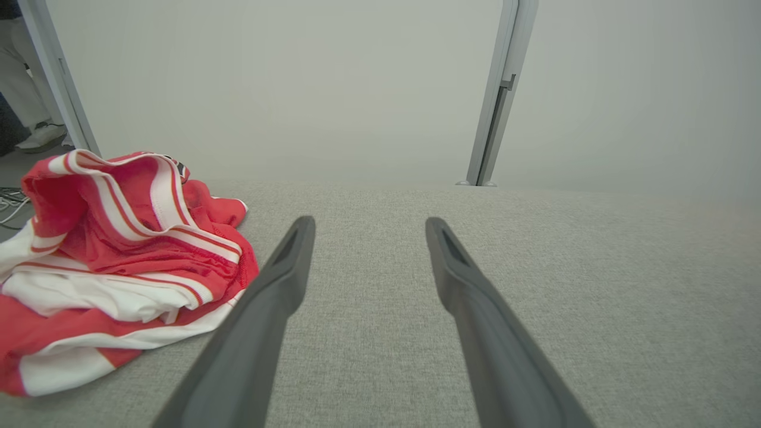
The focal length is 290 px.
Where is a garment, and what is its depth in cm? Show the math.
Position in the image: (113, 249)
Opposite edges: (129, 155), (129, 361)
Span in pixels = 361 − 155 = 206 px
True span ≈ 15.2 cm
Depth = focal length × true span / span in pixels = 290 × 15.2 / 206 = 21.4 cm
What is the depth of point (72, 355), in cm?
16.3
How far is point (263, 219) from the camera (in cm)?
34.3
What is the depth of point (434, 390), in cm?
18.3
